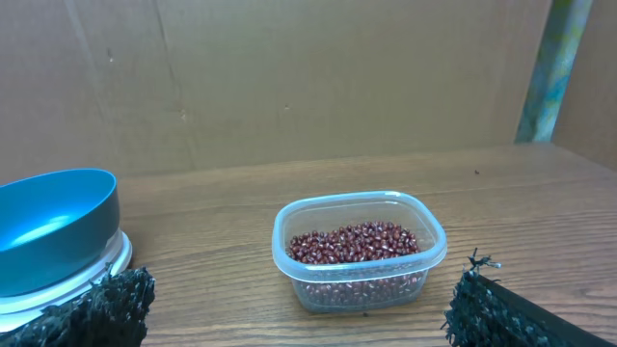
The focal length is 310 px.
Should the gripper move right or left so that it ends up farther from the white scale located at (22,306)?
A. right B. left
A.
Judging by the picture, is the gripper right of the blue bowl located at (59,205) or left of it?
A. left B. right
B.
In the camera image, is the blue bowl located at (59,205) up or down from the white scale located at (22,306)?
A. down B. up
B.
